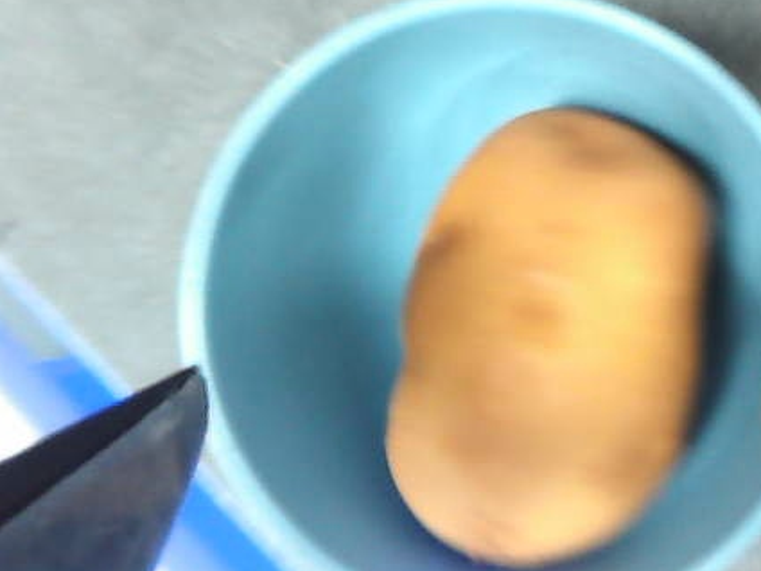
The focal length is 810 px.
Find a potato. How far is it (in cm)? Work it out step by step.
Pixel: (550, 331)
Edges: (518, 564), (586, 112)
Span in pixels = sqrt((586 - 518)^2 + (564 - 112)^2) = 457 px
Physical span ≈ 8.9 cm
Distance from the camera = focal length * physical span / span in pixels = 810 * 8.9 / 457 = 15.8 cm
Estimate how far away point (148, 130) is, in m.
0.213
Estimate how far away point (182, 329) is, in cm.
21.8
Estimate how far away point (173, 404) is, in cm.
9.9
